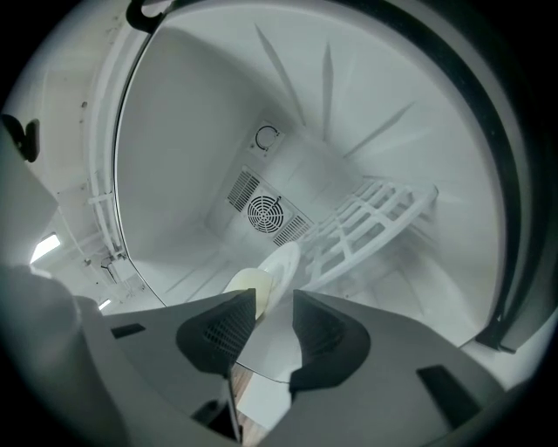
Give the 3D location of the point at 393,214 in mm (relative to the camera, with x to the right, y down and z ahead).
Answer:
(80, -7, 72)

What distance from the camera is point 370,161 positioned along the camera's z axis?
4.12 inches

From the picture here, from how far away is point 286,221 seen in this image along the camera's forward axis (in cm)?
26.3

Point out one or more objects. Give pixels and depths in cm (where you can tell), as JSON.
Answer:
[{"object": "plate", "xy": [282, 262]}, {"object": "round fan vent", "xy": [261, 212], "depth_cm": 26.8}, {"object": "white wire shelf", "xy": [366, 217]}]

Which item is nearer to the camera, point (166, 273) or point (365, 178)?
point (365, 178)

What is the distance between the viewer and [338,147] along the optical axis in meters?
0.145

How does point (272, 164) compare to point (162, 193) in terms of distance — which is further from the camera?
point (272, 164)

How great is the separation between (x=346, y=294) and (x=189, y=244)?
1.266ft

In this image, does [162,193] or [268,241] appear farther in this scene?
[268,241]

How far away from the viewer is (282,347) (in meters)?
0.241

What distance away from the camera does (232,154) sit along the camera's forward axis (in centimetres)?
24.0

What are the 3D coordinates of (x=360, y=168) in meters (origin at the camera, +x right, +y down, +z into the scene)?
(0.110, -0.073, 0.147)

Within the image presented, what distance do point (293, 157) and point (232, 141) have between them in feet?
0.383

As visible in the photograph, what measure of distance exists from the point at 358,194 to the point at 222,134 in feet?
0.746

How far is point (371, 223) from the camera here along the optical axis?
0.299 feet

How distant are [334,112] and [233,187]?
0.802 feet

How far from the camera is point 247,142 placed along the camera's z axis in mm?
230

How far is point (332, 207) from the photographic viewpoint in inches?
8.99
